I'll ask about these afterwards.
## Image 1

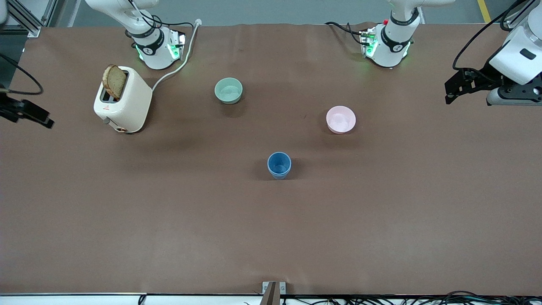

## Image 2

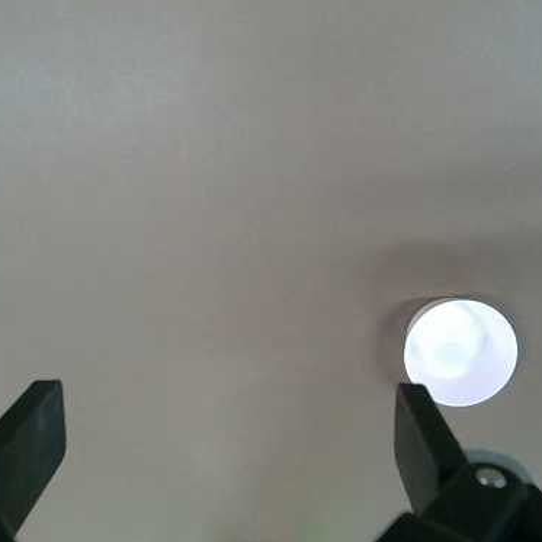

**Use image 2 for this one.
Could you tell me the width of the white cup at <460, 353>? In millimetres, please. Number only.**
120

